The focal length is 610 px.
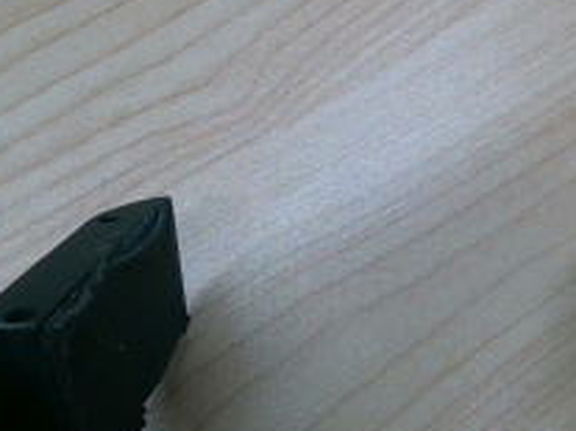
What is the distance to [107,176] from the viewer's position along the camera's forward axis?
0.394 ft

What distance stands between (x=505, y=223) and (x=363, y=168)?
0.093 feet

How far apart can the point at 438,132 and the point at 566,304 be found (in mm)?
41

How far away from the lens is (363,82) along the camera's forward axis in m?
0.124

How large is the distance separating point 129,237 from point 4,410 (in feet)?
0.081

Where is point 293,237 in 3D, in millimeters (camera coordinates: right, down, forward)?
(1, 4, 109)

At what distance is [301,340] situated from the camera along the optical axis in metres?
0.100

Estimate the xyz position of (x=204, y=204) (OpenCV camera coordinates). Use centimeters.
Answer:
(-1.5, -0.2, 11.5)

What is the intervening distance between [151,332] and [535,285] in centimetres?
6.3

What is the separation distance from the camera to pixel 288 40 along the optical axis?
0.430 feet

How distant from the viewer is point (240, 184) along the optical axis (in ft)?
0.380

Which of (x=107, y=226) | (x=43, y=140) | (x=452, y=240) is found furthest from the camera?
(x=43, y=140)

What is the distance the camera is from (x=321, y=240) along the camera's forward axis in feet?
0.355

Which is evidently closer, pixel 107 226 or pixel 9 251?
pixel 107 226

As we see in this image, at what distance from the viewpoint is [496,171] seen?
0.111m

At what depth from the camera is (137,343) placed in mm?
79

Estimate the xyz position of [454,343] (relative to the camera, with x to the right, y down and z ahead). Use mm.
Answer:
(28, 21, 97)

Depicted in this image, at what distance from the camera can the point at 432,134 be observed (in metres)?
0.116

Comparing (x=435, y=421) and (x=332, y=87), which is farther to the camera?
(x=332, y=87)

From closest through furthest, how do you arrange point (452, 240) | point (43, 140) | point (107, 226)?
1. point (107, 226)
2. point (452, 240)
3. point (43, 140)

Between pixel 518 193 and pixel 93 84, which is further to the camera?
pixel 93 84

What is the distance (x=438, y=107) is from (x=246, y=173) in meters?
0.040

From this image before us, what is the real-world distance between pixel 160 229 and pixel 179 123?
4.3 centimetres
